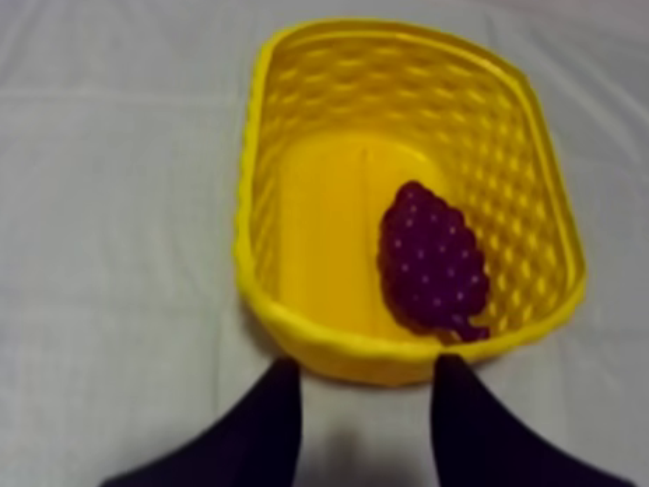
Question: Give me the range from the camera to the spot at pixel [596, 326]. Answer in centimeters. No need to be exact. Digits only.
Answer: 36

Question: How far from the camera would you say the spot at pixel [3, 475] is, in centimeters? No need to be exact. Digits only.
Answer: 26

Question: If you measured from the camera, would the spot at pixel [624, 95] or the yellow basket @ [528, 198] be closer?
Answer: yellow basket @ [528, 198]

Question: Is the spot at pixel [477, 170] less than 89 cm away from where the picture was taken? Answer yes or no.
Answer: yes

